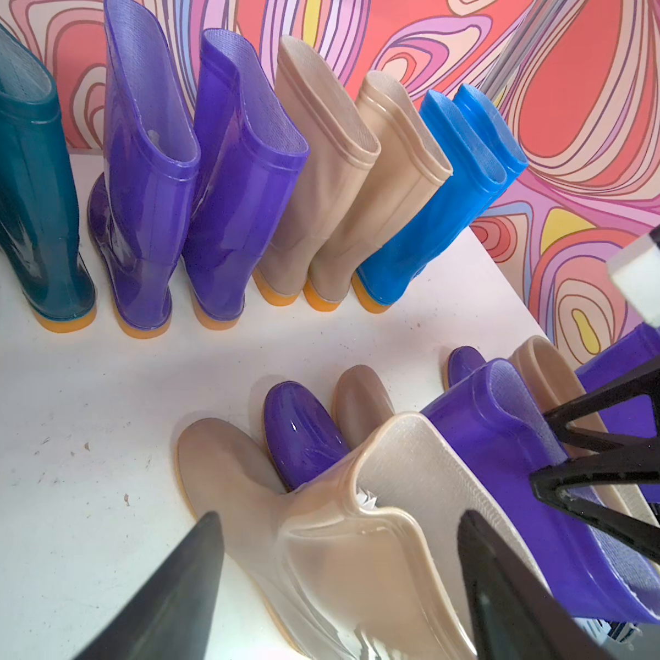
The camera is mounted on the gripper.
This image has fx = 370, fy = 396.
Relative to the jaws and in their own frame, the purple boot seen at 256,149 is six centimetres to the left, seven centimetres up and twenty-four centimetres forward.
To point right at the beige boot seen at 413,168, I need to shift eight centimetres to the right and five centimetres up.
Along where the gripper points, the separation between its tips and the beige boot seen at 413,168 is thirty-five centimetres.
